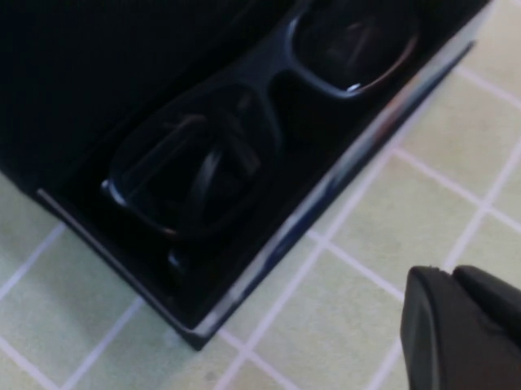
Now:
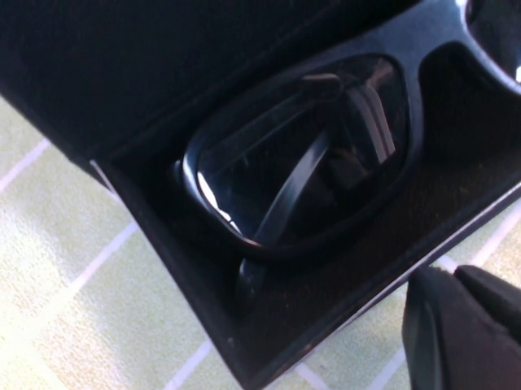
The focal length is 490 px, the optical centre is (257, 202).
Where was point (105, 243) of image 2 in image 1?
[43, 237]
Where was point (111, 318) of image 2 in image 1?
[52, 295]
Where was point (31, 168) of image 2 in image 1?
out of view
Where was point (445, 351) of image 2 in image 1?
on the gripper
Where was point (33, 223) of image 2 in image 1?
out of view
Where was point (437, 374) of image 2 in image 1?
on the gripper
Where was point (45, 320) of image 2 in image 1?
out of view
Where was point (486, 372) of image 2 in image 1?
on the gripper
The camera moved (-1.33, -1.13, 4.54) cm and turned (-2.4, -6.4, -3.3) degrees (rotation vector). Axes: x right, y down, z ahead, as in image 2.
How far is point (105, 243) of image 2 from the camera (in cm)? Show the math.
Same point in image 1: (43, 237)
Lens distortion: small
Without the rotation = (43, 237) rotated by (2.4, 6.4, 3.3) degrees = (105, 205)
Disparity in y = 205 - 243 = -38 px
Pixels from centre = 205 - 202 = 3 px
Depth = (focal length × move down - pixels from centre × move ahead) / disparity = (490 × (-1.13) - 3 × 4.54) / (-38) = (-553.7 - 13.62) / (-38) = -567.32 / (-38) = 14.9 cm
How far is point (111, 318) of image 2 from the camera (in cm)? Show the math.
Same point in image 1: (52, 295)
Lens distortion: small
Without the rotation = (52, 295) rotated by (2.4, 6.4, 3.3) degrees = (111, 261)
Disparity in y = 261 - 318 = -57 px
Pixels from centre = 261 - 202 = 59 px
Depth = (focal length × move down - pixels from centre × move ahead) / disparity = (490 × (-1.13) - 59 × 4.54) / (-57) = (-553.7 - 267.86) / (-57) = -821.56 / (-57) = 14.4 cm
